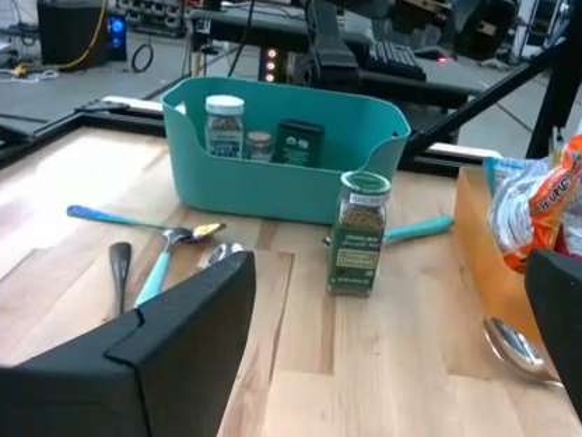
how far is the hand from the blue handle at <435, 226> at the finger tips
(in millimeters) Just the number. 450
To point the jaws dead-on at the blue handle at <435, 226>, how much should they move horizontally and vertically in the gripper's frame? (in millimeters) right by 90 and down by 173
